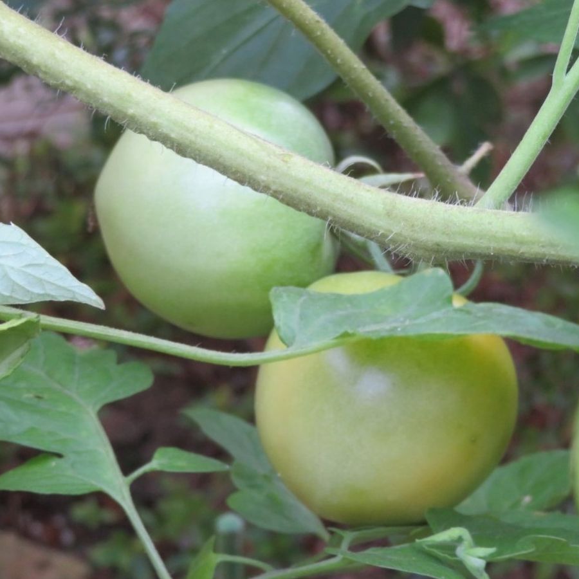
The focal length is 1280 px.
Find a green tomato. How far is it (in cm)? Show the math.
Position in the image: (387, 420)
Edge pixels: (260, 433), (517, 401)
Size in pixels = sqrt((517 - 260)**2 + (433 - 401)**2) = 259 px
Physical size ~ 6.8 cm
Distance from the camera = focal length * physical size / size in pixels = 1280 * 6.8 / 259 = 33.6 cm
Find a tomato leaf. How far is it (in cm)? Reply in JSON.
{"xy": [422, 318], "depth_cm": 29.8}
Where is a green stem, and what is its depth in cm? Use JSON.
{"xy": [151, 343], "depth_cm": 30.9}
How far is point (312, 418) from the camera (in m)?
0.338
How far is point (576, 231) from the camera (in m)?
0.167
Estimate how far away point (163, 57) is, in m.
0.451
